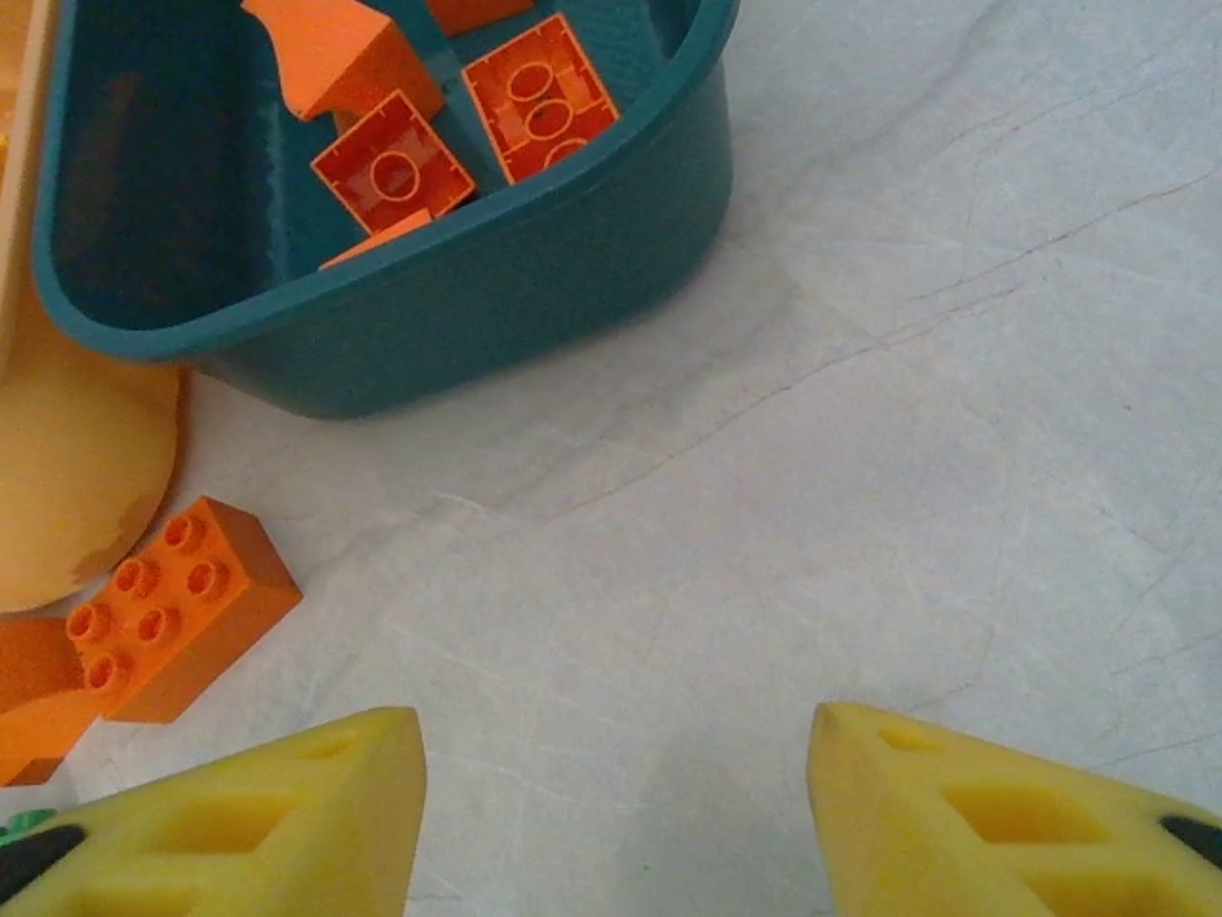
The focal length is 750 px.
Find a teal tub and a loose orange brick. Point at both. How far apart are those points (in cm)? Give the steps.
Teal tub: pixel (478, 268), depth ≈ 14.6 cm
Loose orange brick: pixel (167, 602), depth ≈ 18.0 cm
Gap in the image plane ≈ 10.8 cm
Depth gap = 18.0 - 14.6 = 3.4 cm
Distance = √(gap in the image plane² + depth gap²) = √(10.8² + 3.4²) = 11.3 cm
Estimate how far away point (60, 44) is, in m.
0.19
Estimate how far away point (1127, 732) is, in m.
0.13
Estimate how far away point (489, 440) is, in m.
0.19
